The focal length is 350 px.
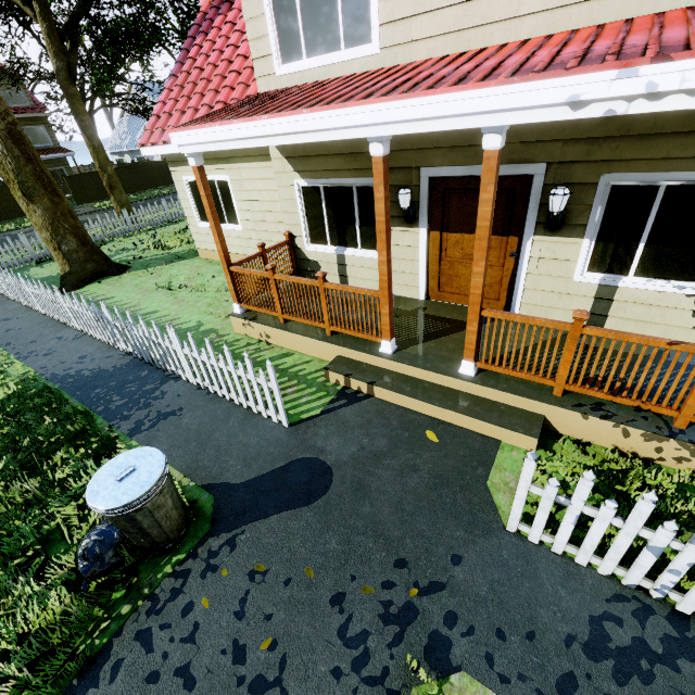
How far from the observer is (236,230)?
9.84 meters

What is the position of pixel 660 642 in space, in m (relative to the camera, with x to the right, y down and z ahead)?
(2.31, 2.18, 2.56)

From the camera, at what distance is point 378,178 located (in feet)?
12.9

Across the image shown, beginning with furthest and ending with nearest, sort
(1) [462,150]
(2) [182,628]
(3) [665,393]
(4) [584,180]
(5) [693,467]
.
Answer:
(1) [462,150] > (4) [584,180] > (3) [665,393] > (5) [693,467] > (2) [182,628]

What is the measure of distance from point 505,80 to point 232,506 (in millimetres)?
4758

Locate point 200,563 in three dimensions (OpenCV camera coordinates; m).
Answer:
(-1.44, 2.11, 3.39)

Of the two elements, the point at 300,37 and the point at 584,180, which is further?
the point at 300,37

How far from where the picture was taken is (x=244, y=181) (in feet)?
28.6

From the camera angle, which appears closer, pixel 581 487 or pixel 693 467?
pixel 581 487

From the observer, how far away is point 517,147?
4.59 meters

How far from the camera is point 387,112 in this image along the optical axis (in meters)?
3.36

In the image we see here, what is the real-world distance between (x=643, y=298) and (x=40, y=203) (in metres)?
13.8

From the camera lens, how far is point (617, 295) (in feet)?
15.8

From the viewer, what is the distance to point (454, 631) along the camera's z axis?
2.74 meters

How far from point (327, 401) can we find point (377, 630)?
2.81 meters

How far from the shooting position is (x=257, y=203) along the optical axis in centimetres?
885

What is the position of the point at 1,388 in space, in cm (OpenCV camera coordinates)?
(-629, 74, 632)

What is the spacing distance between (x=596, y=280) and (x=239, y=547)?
5.59m

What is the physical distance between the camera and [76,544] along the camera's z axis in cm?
365

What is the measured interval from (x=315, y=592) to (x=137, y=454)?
2.11 metres

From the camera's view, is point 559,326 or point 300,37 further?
point 300,37

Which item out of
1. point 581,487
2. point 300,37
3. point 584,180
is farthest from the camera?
point 300,37

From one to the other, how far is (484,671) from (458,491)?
1463 mm
